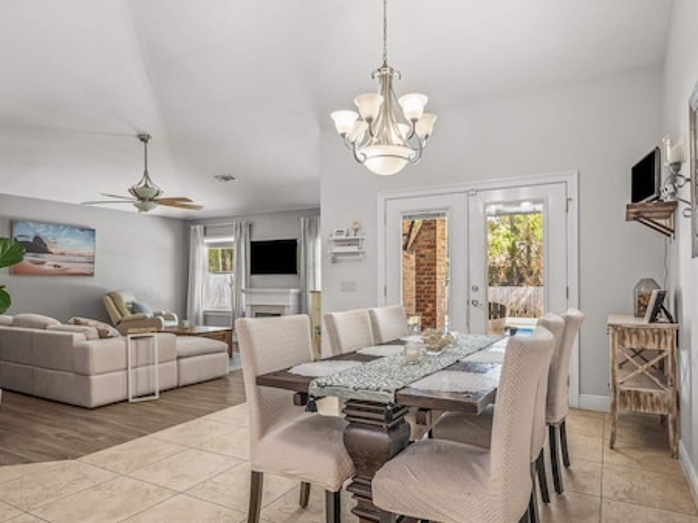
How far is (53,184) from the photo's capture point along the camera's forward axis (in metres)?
7.29

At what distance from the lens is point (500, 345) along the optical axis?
8.86 feet

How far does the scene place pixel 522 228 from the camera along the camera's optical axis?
427 centimetres

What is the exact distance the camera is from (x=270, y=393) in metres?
2.06

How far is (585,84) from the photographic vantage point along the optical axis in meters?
4.03

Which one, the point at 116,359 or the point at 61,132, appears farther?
the point at 61,132

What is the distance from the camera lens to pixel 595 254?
394cm

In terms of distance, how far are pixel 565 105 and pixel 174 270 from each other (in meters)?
8.42

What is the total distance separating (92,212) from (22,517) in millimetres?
7433

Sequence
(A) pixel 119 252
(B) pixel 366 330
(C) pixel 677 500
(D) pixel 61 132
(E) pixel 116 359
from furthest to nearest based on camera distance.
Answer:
(A) pixel 119 252
(D) pixel 61 132
(E) pixel 116 359
(B) pixel 366 330
(C) pixel 677 500

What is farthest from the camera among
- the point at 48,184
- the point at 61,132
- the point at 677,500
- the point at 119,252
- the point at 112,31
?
the point at 119,252

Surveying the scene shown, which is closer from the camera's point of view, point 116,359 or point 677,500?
point 677,500

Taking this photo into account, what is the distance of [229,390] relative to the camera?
496 centimetres

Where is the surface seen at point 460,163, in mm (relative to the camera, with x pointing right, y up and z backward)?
(1087, 948, -4570)

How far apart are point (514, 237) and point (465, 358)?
7.66 ft

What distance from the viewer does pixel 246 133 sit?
5.59 metres

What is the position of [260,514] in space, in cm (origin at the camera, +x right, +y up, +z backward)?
(-42, -123, -225)

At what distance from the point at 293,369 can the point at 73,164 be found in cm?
595

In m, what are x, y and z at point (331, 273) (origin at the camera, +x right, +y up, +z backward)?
(-0.18, -0.13, -5.27)

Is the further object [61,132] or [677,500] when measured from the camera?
[61,132]

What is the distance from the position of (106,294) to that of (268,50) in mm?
6489

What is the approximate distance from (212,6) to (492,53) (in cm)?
213

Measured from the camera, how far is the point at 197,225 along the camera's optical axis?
33.7 ft
